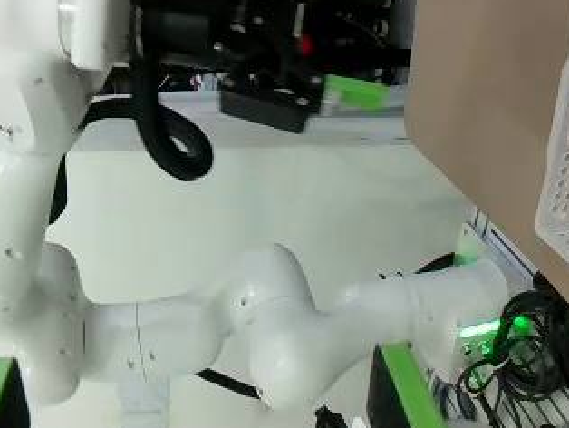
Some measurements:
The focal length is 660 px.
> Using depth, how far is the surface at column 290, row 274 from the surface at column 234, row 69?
0.501 m
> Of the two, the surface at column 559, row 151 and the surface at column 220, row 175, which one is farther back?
The surface at column 220, row 175
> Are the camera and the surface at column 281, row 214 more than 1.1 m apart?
Yes
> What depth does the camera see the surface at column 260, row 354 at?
0.821 m
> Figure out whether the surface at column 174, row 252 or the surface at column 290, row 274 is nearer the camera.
The surface at column 290, row 274
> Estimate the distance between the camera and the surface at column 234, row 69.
0.419 m
